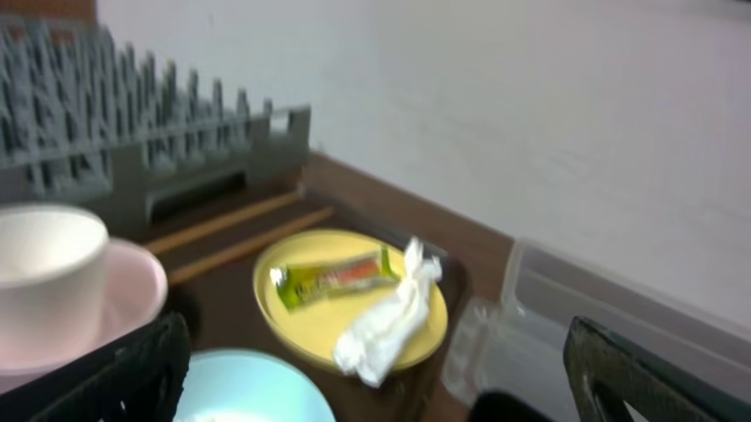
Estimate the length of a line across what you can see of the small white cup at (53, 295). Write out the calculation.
Real size ≈ 9.3 cm
Endpoints: (53, 205), (53, 352)
Size in pixels = 352 − 205 = 147 px
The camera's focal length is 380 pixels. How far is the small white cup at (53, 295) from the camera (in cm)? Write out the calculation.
Depth = focal length × real size ÷ size in pixels = 380 × 9.3 ÷ 147 = 24.0 cm
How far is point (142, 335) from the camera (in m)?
0.081
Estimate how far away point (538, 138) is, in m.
0.548
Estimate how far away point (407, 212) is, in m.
0.589
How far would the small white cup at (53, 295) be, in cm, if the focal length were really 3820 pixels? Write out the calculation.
Depth = focal length × real size ÷ size in pixels = 3820 × 9.3 ÷ 147 = 241.7 cm
